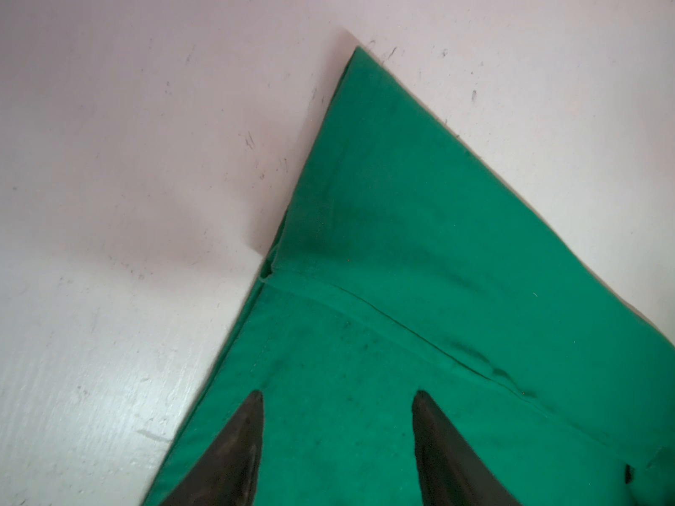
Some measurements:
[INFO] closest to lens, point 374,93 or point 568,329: point 374,93
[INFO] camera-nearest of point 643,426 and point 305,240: point 305,240
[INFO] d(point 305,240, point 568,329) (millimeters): 219
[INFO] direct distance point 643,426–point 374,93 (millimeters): 388
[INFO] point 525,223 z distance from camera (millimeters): 190
